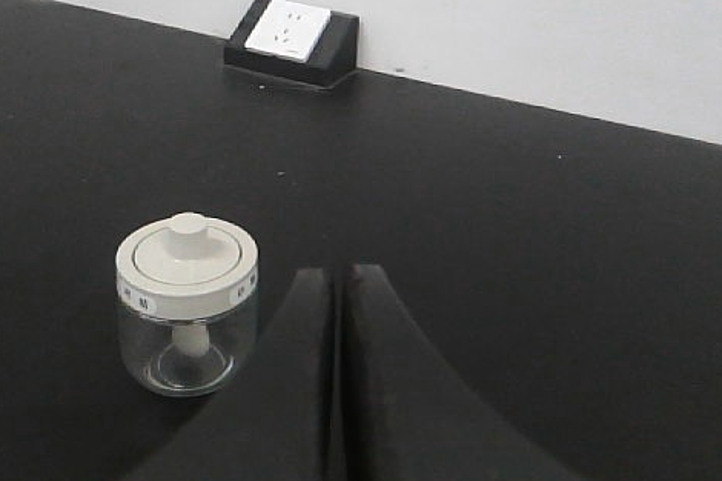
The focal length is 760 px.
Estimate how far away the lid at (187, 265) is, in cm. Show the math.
True size ≈ 7.6 cm
Opposite edges: (117, 265), (255, 265)
Apparent size = 255 - 117 = 138 px
Distance = focal length × true size / apparent size = 760 × 7.6 / 138 = 41.9 cm
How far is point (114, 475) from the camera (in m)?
0.396
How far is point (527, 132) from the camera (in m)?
0.808
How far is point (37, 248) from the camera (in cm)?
57.3
